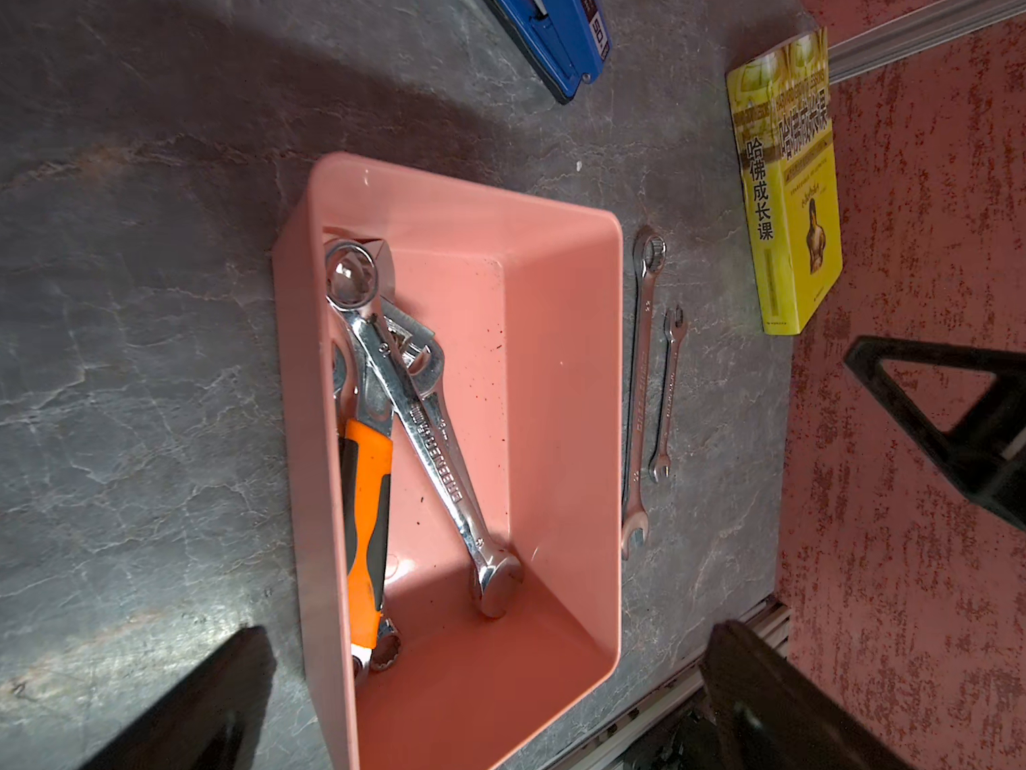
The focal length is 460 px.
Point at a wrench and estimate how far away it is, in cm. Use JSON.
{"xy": [676, 328], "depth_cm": 42.9}
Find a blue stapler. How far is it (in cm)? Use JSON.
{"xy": [550, 18], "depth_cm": 27.0}
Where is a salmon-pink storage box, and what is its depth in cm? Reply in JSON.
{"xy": [510, 271], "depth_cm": 28.8}
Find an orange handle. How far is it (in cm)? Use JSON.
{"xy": [366, 449], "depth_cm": 22.1}
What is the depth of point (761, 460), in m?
0.591
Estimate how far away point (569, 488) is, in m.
0.270
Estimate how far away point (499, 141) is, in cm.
28.6
